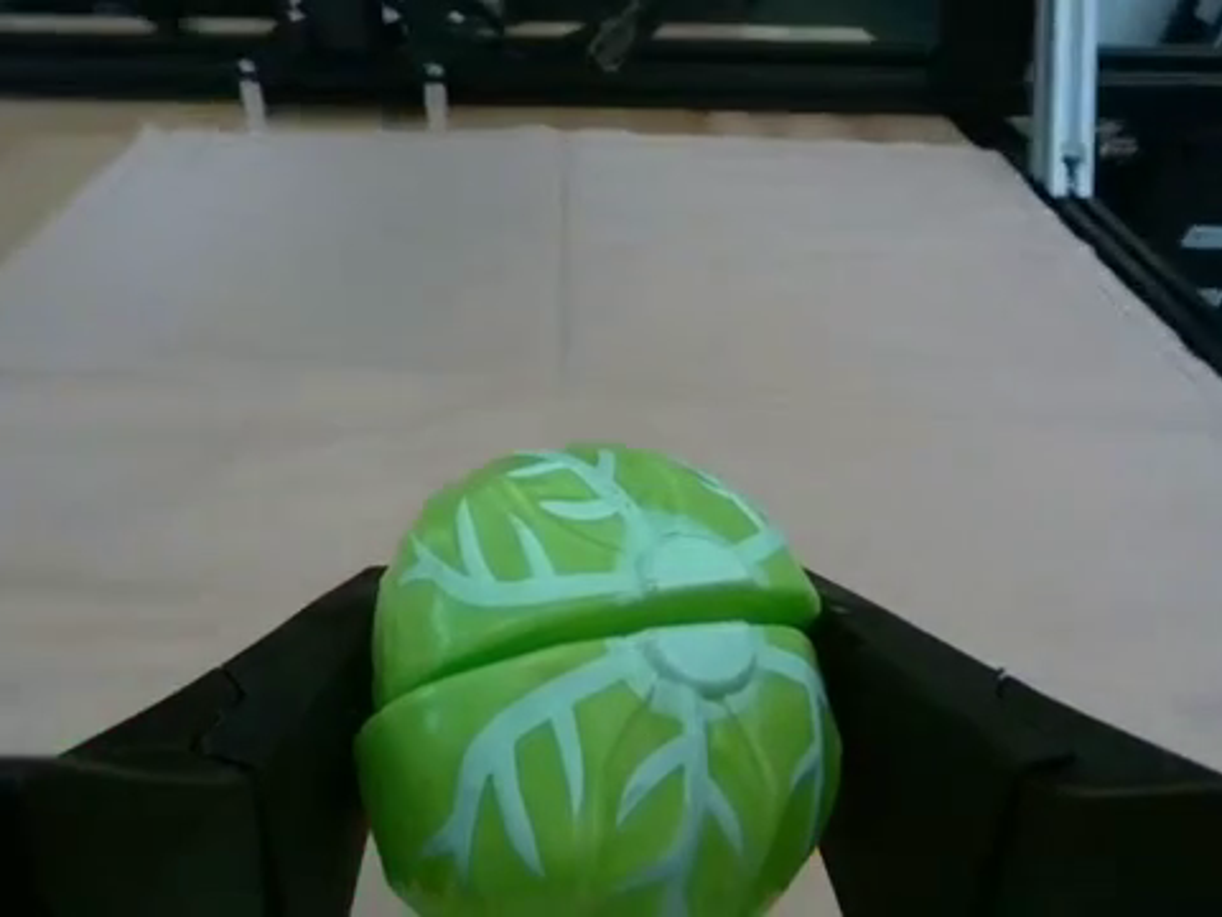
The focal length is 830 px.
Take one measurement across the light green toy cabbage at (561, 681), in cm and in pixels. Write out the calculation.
Real size: about 4.1 cm
Edges: (375, 681), (818, 681)
Size in pixels = 818 - 375 = 443 px
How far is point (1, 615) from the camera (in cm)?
20.8
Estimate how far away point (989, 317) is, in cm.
31.3
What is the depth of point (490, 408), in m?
0.270
